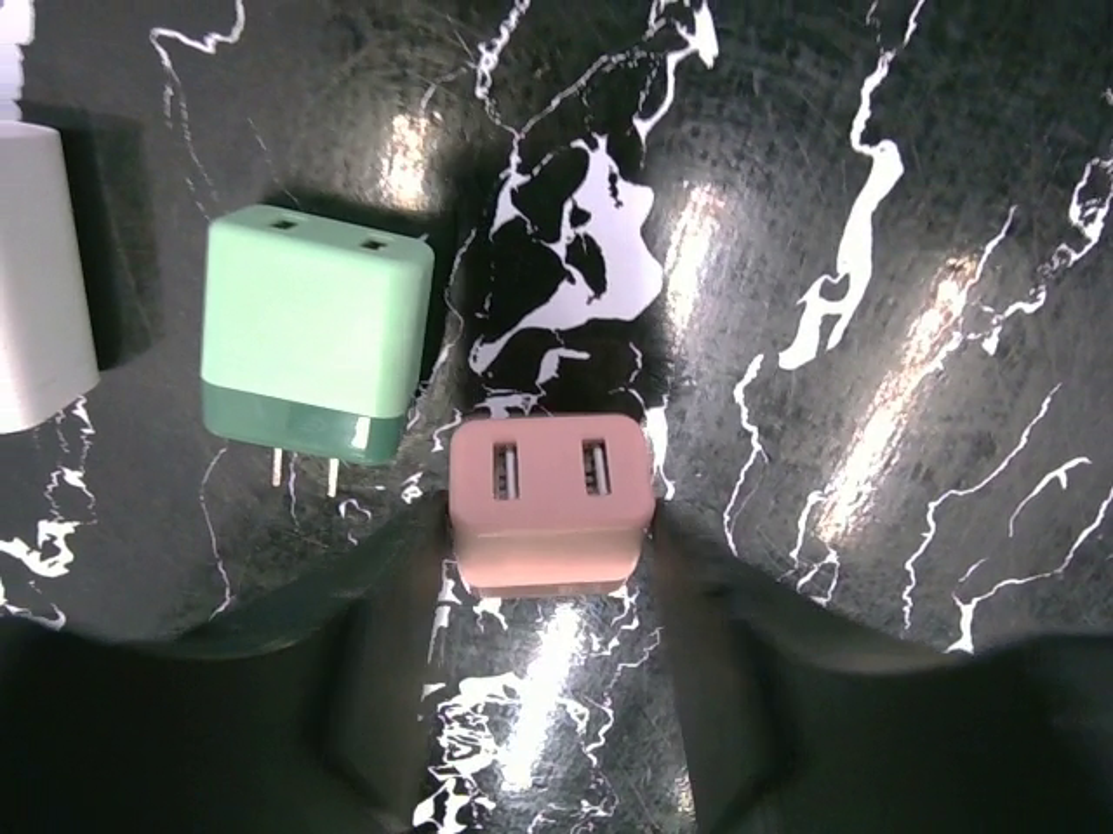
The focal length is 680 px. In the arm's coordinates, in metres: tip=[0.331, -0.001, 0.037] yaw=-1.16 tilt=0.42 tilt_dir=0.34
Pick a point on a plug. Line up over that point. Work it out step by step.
Plug: at (550, 494)
Spot straight below the gripper: (550, 511)
Error right in the image: about -0.001 m
Error up in the image: about 0.013 m
Image right, in the arm's axes = (cos(yaw), sin(yaw)) = (cos(-1.16), sin(-1.16)) = (0.399, -0.917)
Image up, in the arm's axes = (-sin(yaw), cos(yaw)) = (0.917, 0.399)
Move = error right * image right + error up * image up = -0.001 * (0.399, -0.917) + 0.013 * (0.917, 0.399) = (0.012, 0.006) m
Target = tip + move = (0.331, -0.001) + (0.012, 0.006) = (0.343, 0.005) m
Length of the move = sqrt(0.012^2 + 0.006^2) = 0.013 m
Lined up already (within 0.02 m)? 0.013 < 0.02, so yes
